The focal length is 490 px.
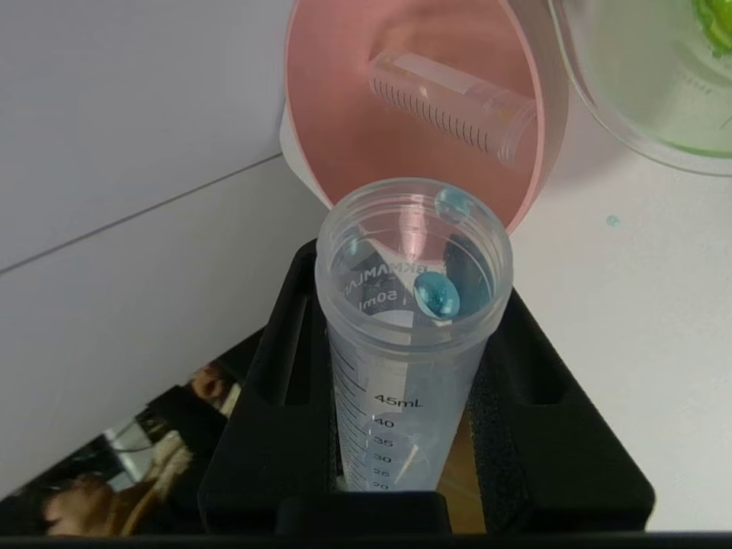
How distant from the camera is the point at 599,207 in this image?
264 mm

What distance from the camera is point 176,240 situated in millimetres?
426

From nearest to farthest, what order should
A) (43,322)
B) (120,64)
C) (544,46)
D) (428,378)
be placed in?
(428,378) < (544,46) < (120,64) < (43,322)

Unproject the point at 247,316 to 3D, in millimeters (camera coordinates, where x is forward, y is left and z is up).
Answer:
(689, 167, -60)

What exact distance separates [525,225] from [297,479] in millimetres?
263

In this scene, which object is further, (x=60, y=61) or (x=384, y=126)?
(x=384, y=126)

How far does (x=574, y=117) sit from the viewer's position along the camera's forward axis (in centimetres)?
25.3

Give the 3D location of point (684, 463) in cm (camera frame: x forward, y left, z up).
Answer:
(29.9, -19.1, -11.3)

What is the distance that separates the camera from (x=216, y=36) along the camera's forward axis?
29.8cm

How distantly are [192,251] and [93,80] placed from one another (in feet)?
0.716

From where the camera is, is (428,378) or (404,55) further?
(404,55)

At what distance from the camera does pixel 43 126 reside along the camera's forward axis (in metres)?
0.258

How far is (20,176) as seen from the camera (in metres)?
0.269

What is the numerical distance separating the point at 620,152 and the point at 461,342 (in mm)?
205

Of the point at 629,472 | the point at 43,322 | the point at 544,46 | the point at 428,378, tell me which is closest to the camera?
the point at 629,472

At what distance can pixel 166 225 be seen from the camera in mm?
402

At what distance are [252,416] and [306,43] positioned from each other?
22.6cm

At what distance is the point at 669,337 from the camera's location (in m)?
0.269

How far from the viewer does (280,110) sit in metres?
0.401

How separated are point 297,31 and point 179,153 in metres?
0.150

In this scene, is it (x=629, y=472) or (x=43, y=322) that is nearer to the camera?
(x=629, y=472)

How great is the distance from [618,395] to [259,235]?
37.7 centimetres

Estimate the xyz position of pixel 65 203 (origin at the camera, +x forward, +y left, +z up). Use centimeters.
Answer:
(30.6, 19.2, 4.6)
